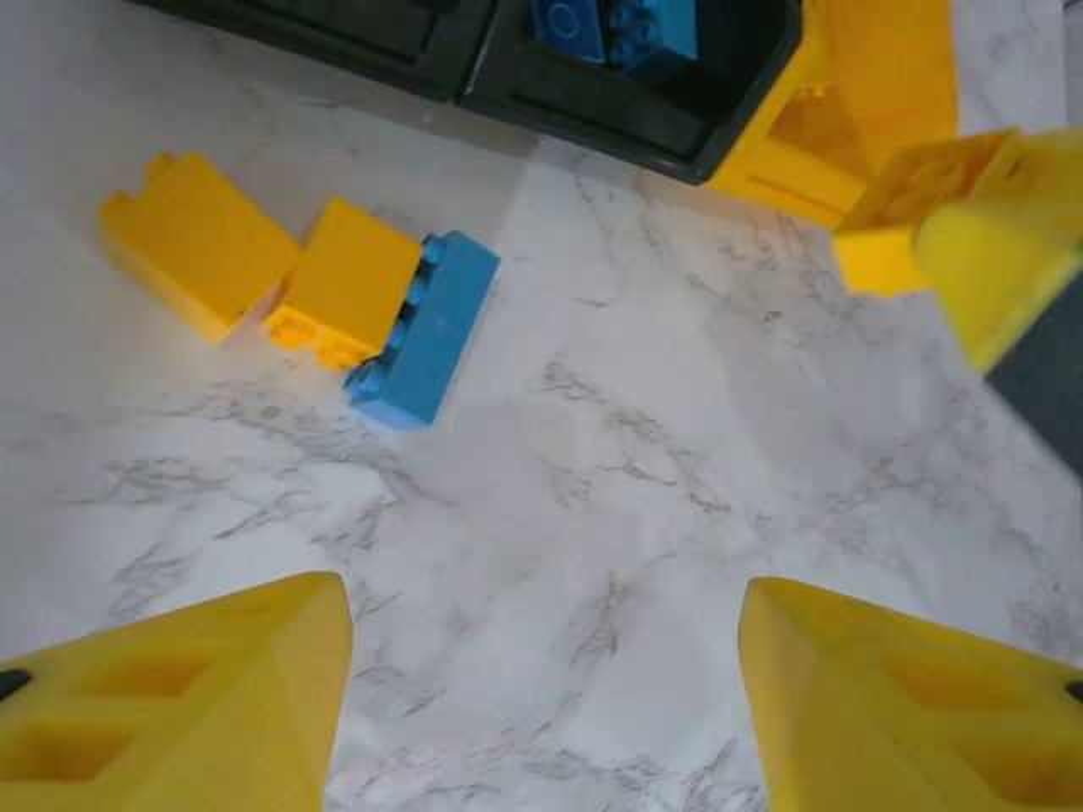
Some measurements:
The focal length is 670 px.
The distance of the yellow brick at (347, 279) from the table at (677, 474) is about 17.8 cm.
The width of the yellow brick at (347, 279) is 3.2 cm.
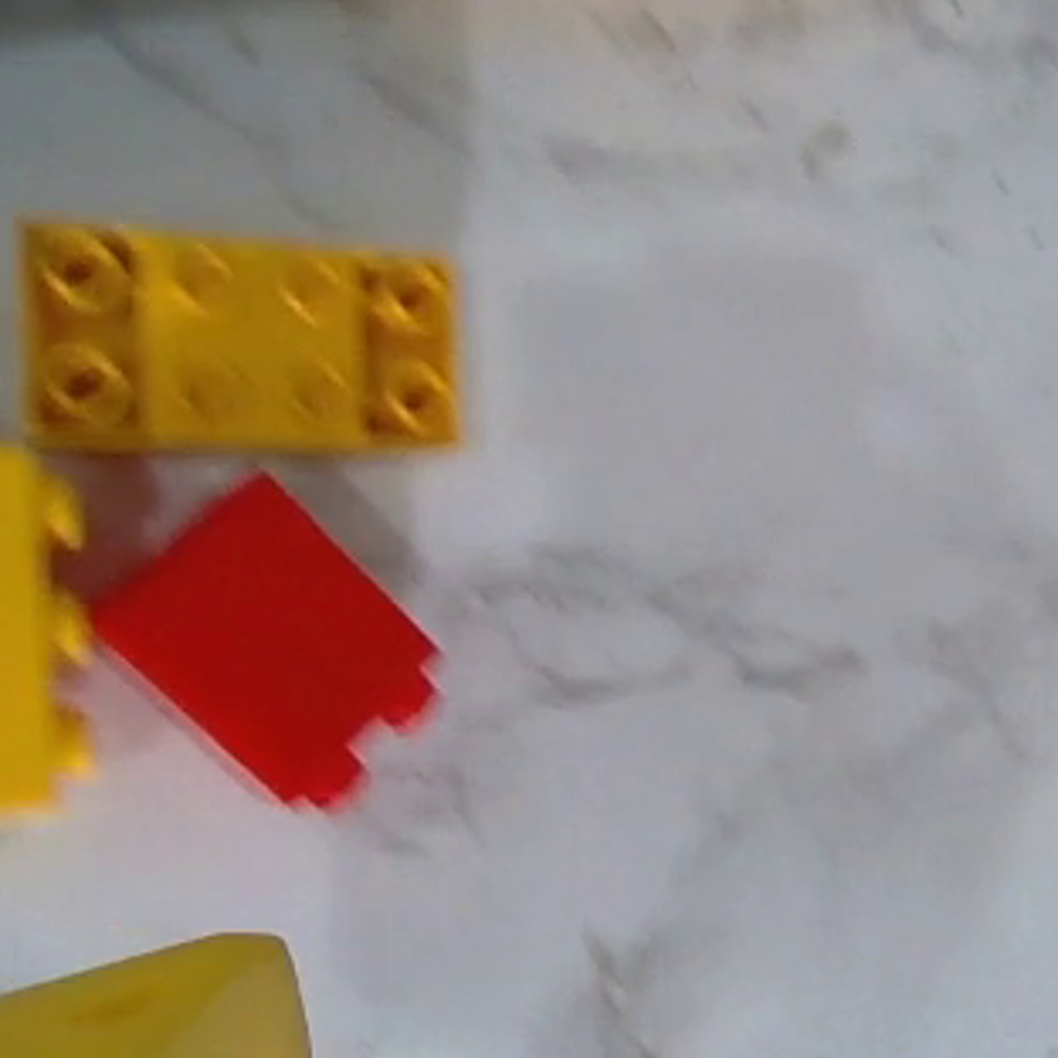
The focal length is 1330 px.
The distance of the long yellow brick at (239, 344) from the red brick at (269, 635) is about 4.5 cm.
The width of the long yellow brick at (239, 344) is 3.2 cm.
